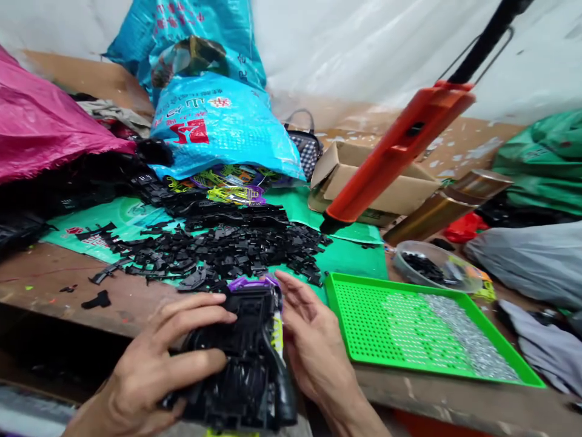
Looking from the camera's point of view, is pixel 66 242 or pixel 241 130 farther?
pixel 241 130

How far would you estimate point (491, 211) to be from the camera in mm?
794

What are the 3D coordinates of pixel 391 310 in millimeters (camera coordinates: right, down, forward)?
(162, 203, 360)

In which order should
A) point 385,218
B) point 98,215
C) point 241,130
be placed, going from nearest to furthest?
point 98,215, point 241,130, point 385,218

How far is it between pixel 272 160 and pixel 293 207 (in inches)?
7.02

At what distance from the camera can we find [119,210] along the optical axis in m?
0.38

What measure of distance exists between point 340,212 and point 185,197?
0.37m

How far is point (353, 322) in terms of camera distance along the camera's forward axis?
1.035 ft

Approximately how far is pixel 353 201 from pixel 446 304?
1.133ft

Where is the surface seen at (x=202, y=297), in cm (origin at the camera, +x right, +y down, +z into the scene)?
(-8.0, 9.5, 15.9)

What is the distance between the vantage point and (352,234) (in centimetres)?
52.0

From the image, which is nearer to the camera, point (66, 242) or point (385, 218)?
point (66, 242)

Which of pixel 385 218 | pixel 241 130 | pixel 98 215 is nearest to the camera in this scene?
pixel 98 215

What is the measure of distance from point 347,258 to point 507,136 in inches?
34.36

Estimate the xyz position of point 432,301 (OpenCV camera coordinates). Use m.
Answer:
(0.247, 0.199, 0.403)

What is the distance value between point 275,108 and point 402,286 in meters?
0.77

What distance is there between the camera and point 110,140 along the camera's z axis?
0.29 m

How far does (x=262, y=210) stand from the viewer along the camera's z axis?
1.560 feet

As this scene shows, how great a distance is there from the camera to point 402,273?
1.477 ft

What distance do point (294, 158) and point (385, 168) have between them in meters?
0.39

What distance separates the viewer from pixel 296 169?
536 millimetres

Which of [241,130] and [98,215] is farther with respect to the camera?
[241,130]

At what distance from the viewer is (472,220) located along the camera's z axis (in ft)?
2.36
